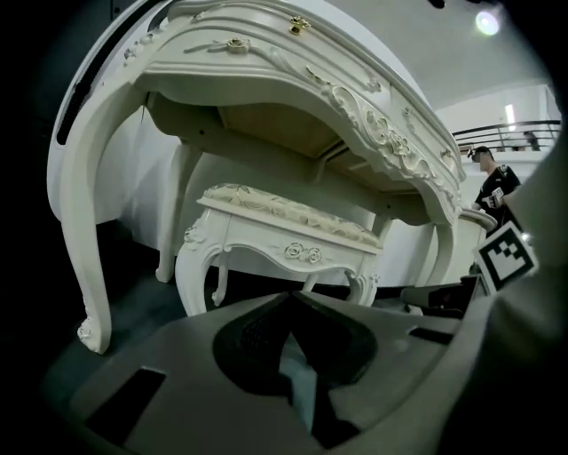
From the lens, the spot at pixel (199,233) is about seventeen centimetres away.
In this image, the depth of the spot at pixel (257,215) is roughly nineteen centimetres.
Checking the spot at pixel (178,203) against the spot at pixel (358,192), the farther from the camera turns out to be the spot at pixel (358,192).
The camera sees the spot at pixel (171,305) at a depth of thirty-four centimetres.
